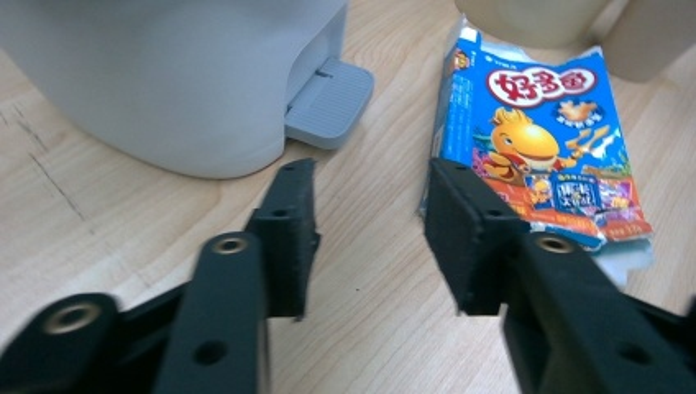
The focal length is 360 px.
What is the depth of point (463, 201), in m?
0.09
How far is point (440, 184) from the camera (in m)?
0.10
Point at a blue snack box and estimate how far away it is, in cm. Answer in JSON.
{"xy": [544, 138], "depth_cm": 24.0}
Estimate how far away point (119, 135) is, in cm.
19.7
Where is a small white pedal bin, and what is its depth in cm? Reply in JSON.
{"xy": [187, 74], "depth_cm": 14.9}
